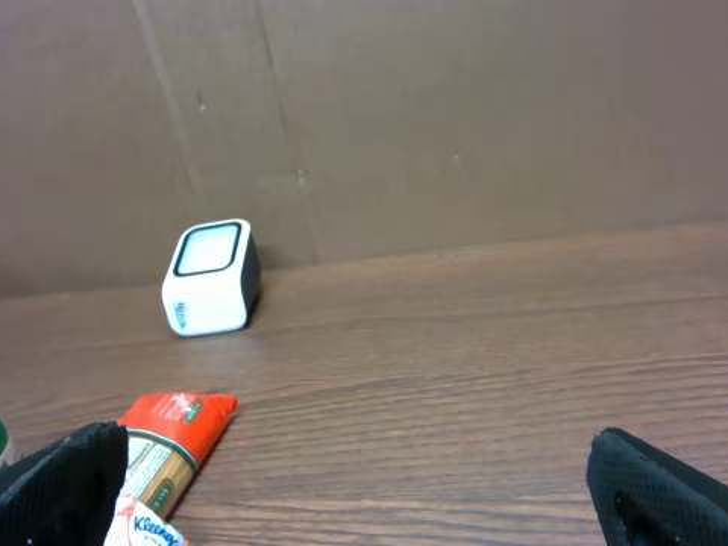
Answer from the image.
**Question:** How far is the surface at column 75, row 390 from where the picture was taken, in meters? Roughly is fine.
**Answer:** about 0.48 meters

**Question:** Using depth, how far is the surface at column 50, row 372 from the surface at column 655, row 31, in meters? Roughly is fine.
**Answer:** about 0.73 meters

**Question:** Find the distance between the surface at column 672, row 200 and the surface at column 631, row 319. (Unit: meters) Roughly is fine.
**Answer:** about 0.22 meters

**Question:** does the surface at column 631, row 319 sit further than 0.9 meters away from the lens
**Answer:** no

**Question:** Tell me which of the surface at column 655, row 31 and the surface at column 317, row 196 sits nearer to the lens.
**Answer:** the surface at column 655, row 31

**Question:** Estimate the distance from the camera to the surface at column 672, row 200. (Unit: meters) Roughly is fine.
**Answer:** about 0.57 meters

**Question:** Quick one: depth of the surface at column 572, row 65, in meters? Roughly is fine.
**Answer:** about 0.52 meters

